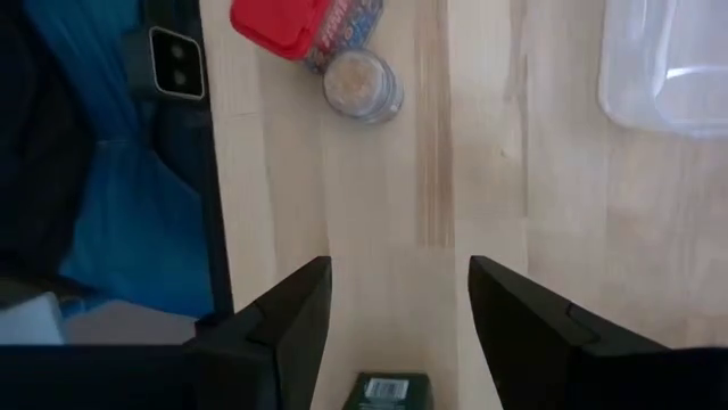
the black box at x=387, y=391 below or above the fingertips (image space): below
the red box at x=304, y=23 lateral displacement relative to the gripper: left: 4.1 cm
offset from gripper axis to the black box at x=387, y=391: right: 0.4 cm and down: 16.2 cm
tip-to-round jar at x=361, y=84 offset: left: 1.3 cm, up: 4.6 cm and forward: 11.3 cm
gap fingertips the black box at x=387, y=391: 19.3 cm
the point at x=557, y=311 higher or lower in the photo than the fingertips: lower
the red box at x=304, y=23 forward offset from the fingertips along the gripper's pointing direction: 10.5 cm
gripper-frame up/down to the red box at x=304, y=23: up: 7.5 cm
